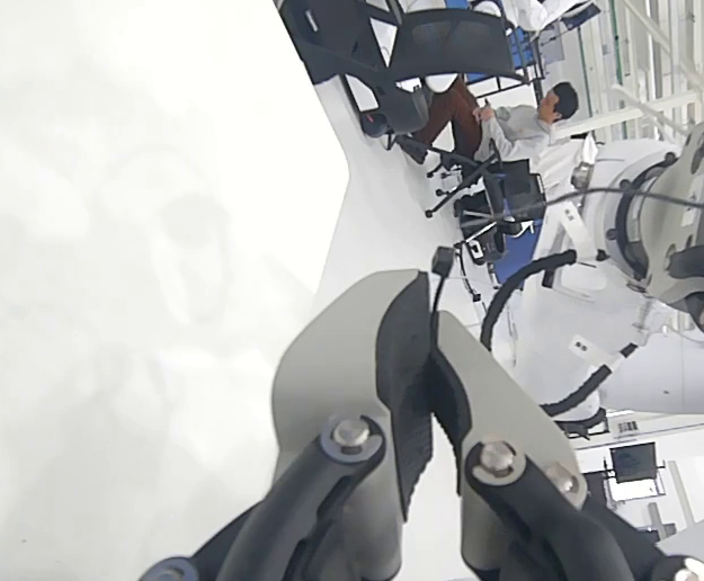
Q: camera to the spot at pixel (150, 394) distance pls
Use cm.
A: 32.5cm
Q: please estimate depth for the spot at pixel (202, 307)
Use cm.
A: 38.8cm
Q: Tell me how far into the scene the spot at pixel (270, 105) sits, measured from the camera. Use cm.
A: 55.5cm
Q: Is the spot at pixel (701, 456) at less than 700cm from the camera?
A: Yes
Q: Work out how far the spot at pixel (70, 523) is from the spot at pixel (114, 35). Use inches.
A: 11.5in
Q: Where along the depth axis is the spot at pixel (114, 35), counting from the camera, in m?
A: 0.366m
